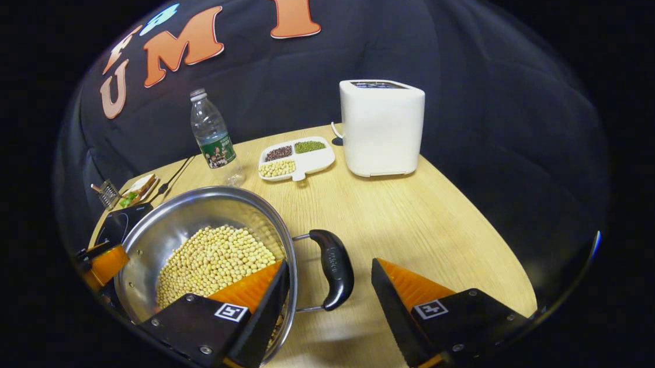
Operator: how far between the spot at pixel (x=433, y=233) and the pot at (x=198, y=214)
Robot: Approx. 12.9 inches.
Operator: How much distance separates the camera from the pot at (x=198, y=214)?
Robot: Approx. 8.9 inches.
Operator: Which of the spot at pixel (x=362, y=263) and the spot at pixel (x=392, y=314) is at the greater distance from the camera?
Robot: The spot at pixel (x=362, y=263).
Operator: Check whether the distance from the camera to the spot at pixel (x=296, y=176) is below 6 inches.
Robot: No.
